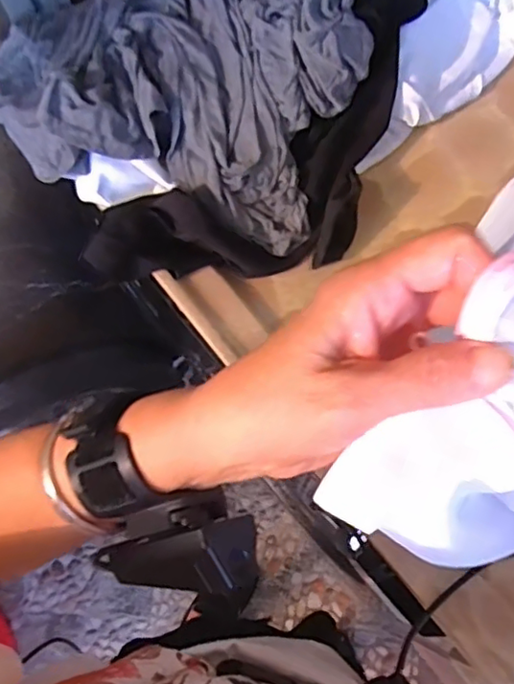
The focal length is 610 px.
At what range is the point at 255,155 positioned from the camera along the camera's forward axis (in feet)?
1.762

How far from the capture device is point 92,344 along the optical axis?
1.052 m

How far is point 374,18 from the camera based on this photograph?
1.835 feet

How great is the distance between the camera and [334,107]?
0.556 meters

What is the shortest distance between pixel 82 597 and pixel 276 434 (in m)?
1.278

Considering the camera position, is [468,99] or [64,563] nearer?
[468,99]

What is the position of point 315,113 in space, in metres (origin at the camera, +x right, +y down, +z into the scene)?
(0.054, -0.203, 0.552)

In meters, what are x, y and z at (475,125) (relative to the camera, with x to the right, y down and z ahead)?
(0.230, -0.227, 0.635)

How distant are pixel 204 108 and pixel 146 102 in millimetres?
49

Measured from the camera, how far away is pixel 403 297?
8.44 inches

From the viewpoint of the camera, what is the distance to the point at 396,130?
59.7cm

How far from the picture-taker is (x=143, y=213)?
546 millimetres

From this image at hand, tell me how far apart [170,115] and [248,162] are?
78mm

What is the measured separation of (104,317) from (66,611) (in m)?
0.701

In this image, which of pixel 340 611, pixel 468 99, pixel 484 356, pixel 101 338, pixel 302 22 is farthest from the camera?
pixel 340 611

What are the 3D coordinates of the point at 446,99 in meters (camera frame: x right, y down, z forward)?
(0.195, -0.248, 0.624)

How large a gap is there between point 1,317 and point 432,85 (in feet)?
2.087

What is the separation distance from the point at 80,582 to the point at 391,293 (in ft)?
4.334

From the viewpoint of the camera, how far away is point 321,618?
1037 mm

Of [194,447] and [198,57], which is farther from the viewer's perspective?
[198,57]

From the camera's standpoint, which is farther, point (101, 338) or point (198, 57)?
point (101, 338)

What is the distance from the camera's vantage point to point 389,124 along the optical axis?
1.932 ft

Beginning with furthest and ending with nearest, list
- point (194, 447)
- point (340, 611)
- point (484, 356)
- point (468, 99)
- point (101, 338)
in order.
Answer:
point (340, 611)
point (101, 338)
point (468, 99)
point (194, 447)
point (484, 356)
